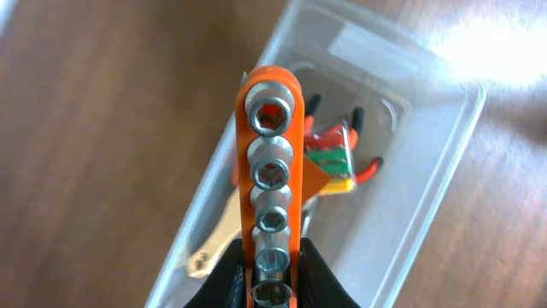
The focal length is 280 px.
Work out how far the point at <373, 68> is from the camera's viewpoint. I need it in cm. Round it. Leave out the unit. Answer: 29
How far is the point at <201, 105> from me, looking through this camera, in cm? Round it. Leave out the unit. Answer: 32
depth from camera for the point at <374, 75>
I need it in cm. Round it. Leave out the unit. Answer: 31
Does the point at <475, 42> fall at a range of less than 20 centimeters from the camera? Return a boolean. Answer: false
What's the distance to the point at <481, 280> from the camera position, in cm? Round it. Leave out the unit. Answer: 34
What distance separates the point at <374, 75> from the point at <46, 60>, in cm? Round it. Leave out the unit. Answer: 36
